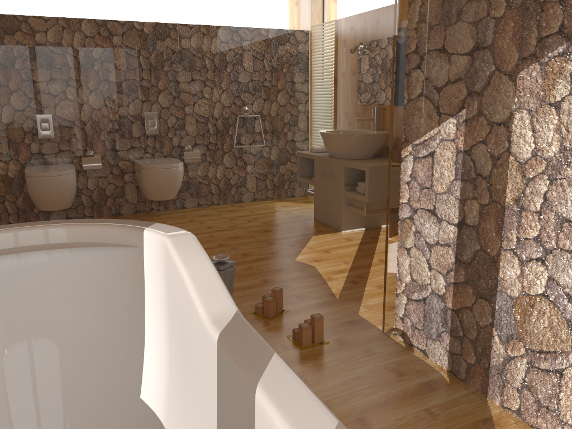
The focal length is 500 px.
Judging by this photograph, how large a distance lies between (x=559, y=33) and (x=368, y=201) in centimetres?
228

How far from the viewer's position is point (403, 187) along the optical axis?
202 cm

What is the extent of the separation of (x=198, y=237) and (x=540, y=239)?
2.80 m

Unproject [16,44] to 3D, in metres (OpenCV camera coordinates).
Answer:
(-2.16, -1.36, 3.96)

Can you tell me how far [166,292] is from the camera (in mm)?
1337

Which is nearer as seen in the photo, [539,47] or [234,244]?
[539,47]

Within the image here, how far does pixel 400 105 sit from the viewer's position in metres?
1.98

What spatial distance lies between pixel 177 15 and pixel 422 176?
133 inches

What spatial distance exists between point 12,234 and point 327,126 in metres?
3.89

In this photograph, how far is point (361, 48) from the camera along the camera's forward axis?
14.0 feet

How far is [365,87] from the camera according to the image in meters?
4.30

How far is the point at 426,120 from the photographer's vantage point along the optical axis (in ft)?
6.08

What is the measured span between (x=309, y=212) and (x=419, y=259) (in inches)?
106

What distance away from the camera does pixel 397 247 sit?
209 cm

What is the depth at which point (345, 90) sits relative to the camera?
4.59 meters

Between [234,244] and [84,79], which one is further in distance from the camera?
[84,79]

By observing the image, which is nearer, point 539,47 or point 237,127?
point 539,47

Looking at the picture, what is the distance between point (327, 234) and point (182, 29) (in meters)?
2.30

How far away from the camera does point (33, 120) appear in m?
4.12

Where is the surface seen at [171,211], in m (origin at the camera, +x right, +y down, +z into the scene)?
(-1.10, -0.03, 4.75)

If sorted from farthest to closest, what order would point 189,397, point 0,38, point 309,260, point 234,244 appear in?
point 0,38
point 234,244
point 309,260
point 189,397

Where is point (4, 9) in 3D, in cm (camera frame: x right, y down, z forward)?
(-221, -161, 388)

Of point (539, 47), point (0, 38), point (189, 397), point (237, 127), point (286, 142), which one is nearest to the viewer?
point (189, 397)
